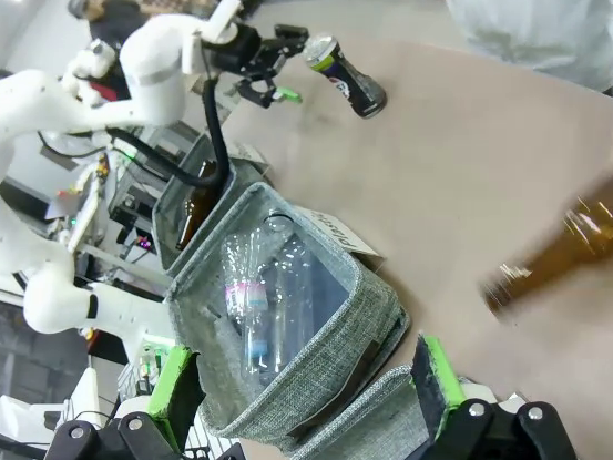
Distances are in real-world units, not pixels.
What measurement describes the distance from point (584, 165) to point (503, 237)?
0.362 feet

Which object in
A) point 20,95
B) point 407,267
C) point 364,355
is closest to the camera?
point 364,355

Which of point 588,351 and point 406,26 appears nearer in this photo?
point 588,351

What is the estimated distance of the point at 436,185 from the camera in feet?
1.454

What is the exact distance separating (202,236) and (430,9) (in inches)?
86.02

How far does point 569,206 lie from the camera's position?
32.0cm

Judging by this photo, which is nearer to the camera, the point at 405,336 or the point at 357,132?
the point at 405,336

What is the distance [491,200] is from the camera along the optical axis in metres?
0.384

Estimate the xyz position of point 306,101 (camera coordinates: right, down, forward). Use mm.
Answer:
(1, -241, 730)

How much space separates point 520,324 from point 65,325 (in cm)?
89.3

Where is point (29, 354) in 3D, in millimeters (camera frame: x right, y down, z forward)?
(-2662, 1176, 3103)

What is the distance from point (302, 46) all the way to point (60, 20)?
4.926 meters

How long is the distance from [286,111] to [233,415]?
57.1 centimetres

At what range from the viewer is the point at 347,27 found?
267.4 centimetres

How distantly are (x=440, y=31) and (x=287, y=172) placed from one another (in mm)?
1786

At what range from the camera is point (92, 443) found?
0.084 meters

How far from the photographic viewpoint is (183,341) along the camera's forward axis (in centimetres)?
48.2

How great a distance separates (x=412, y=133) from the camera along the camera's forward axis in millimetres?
505

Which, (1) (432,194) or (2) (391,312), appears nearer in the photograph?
(2) (391,312)

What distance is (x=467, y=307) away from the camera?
0.356 m

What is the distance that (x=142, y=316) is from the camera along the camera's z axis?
899 mm

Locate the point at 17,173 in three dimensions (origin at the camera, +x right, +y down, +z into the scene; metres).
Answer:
(-3.850, -0.793, 4.381)

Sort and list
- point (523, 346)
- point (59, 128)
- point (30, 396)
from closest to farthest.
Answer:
1. point (523, 346)
2. point (59, 128)
3. point (30, 396)
